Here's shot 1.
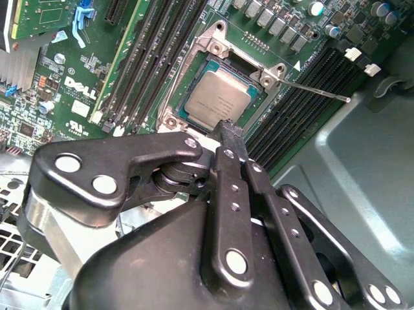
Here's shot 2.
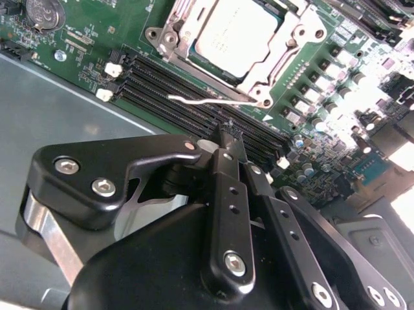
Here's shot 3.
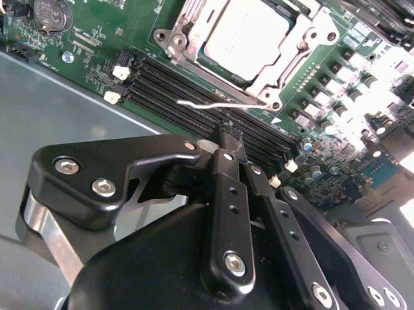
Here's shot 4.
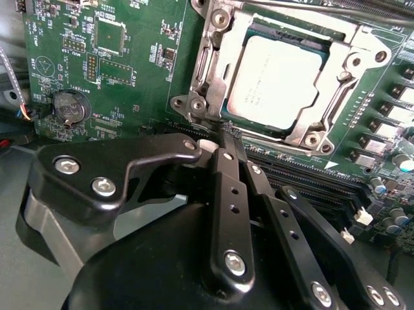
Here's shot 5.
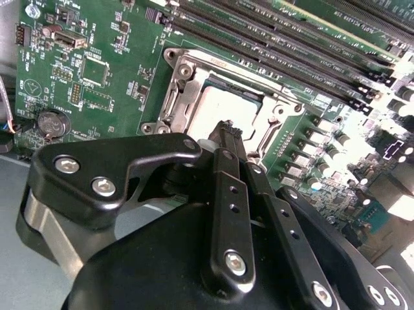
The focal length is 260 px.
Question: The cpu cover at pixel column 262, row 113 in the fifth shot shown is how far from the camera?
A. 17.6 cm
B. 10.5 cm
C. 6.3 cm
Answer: A

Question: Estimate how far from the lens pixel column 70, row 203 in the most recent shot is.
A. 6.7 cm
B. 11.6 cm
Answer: A

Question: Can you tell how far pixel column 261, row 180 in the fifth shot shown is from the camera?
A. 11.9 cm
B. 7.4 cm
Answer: A

